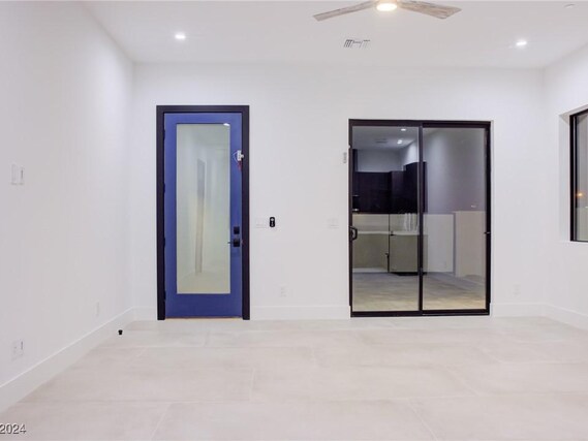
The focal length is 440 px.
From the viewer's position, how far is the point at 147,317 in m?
4.73

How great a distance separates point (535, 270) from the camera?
16.2 ft

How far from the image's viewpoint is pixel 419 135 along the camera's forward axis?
497 cm

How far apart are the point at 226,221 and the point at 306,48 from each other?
1971 millimetres

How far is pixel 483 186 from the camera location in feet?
16.6

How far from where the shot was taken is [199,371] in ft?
10.3

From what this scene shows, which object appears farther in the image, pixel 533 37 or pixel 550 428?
pixel 533 37

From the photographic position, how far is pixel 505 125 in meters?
4.93

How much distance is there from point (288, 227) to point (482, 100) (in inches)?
103

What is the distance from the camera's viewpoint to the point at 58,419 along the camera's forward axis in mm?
2364

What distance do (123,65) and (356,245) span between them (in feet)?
11.4

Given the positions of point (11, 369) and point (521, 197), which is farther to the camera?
point (521, 197)

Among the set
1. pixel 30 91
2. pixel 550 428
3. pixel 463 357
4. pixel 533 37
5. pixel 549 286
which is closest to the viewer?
pixel 550 428

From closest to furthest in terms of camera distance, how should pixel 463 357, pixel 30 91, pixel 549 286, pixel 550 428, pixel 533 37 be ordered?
pixel 550 428 → pixel 30 91 → pixel 463 357 → pixel 533 37 → pixel 549 286

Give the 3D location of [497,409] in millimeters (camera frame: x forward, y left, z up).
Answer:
(2469, -1151, -1069)

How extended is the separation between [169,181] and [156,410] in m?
2.79

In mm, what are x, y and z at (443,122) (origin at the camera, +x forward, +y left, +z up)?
(4962, -1701, 1114)

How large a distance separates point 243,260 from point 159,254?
90cm

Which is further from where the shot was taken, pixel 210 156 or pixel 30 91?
pixel 210 156

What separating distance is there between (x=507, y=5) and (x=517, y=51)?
3.54 ft

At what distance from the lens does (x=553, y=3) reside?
11.3 feet

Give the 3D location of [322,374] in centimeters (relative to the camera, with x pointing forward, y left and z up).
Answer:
(305, -20, -107)

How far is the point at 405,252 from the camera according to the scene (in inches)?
216
